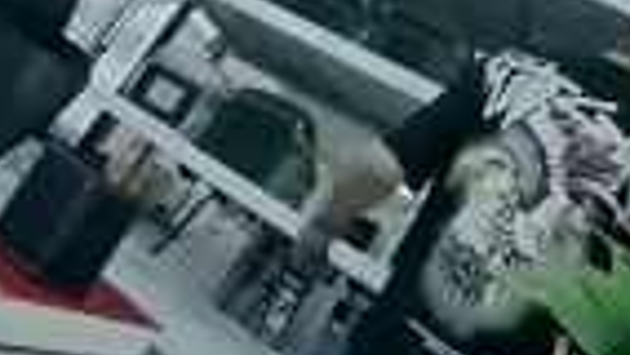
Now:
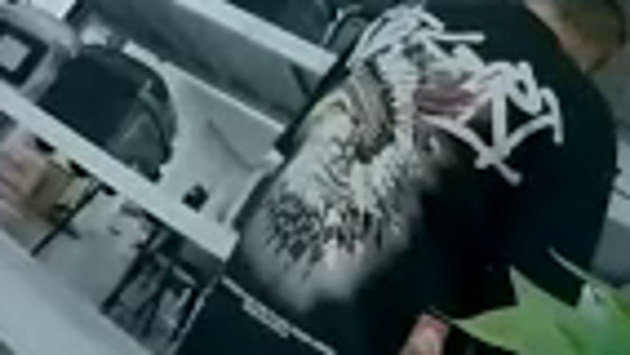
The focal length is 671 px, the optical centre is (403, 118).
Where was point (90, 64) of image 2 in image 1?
[246, 108]
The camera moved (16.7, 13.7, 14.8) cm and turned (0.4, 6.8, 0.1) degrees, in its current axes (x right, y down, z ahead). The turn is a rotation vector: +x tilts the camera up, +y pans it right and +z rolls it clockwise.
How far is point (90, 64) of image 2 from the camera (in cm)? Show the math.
In image 1: (246, 108)
Lens distortion: too large to triangulate
Depth by eye ≈ 171.7 cm
